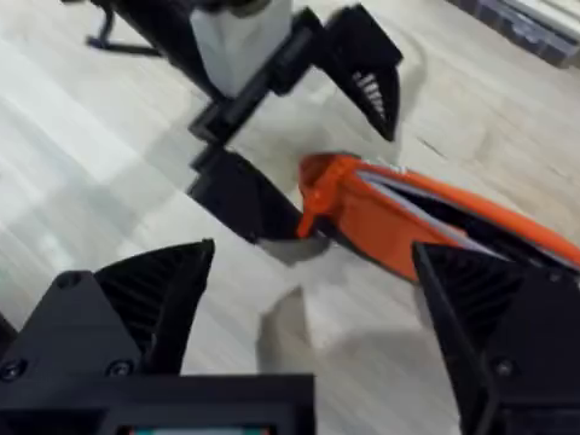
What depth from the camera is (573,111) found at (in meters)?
0.40

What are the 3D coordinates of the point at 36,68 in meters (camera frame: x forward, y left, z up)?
(0.493, 0.276, 0.164)

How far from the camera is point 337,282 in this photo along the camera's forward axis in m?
0.40

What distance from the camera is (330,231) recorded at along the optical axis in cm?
39.7

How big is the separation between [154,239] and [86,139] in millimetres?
134

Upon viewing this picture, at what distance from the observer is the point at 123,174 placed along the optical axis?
1.475ft

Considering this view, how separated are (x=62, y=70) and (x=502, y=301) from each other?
0.51m

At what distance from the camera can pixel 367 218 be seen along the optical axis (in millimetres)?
342

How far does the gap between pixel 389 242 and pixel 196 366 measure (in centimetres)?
20.4

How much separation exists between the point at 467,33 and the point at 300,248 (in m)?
0.27

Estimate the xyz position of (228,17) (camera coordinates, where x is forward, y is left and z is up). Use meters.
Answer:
(0.186, 0.026, 0.084)

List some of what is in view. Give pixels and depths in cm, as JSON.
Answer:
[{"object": "bag", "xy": [436, 224], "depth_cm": 30.6}]

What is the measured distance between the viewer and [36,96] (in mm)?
484

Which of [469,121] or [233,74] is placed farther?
[469,121]

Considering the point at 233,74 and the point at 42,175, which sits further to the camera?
the point at 42,175

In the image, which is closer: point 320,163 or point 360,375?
point 320,163

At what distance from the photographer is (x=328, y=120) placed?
0.43 metres

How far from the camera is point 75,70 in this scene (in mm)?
485
